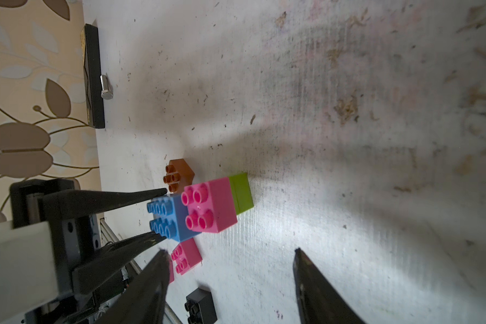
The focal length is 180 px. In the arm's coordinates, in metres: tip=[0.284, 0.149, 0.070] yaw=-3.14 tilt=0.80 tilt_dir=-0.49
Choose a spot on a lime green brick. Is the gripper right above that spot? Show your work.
Lime green brick: at (240, 193)
Going straight down, the gripper lands at: (288, 220)
Error right in the image: about -0.037 m
Error up in the image: about 0.015 m
Image right, in the arm's axes = (cos(yaw), sin(yaw)) = (cos(-3.14), sin(-3.14)) = (-1.000, -0.002)
Image up, in the arm's axes = (-sin(yaw), cos(yaw)) = (0.002, -1.000)
Move = error right * image right + error up * image up = -0.037 * (-1.000, -0.002) + 0.015 * (0.002, -1.000) = (0.037, -0.015) m
Target = tip + move = (0.284, 0.149) + (0.037, -0.015) = (0.321, 0.134) m
Length of the move = sqrt(0.037^2 + (-0.015)^2) = 0.040 m
Lined up (within 0.02 m)? 0.040 >= 0.02, so no
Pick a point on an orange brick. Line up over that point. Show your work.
Orange brick: at (178, 174)
Going straight down, the gripper lands at: (288, 220)
Error right in the image: about -0.134 m
Error up in the image: about 0.018 m
Image right, in the arm's axes = (cos(yaw), sin(yaw)) = (cos(-3.14), sin(-3.14)) = (-1.000, -0.002)
Image up, in the arm's axes = (-sin(yaw), cos(yaw)) = (0.002, -1.000)
Move = error right * image right + error up * image up = -0.134 * (-1.000, -0.002) + 0.018 * (0.002, -1.000) = (0.134, -0.018) m
Target = tip + move = (0.284, 0.149) + (0.134, -0.018) = (0.418, 0.131) m
Length of the move = sqrt(0.134^2 + (-0.018)^2) = 0.135 m
Already lined up (within 0.02 m)? 0.135 >= 0.02, so no
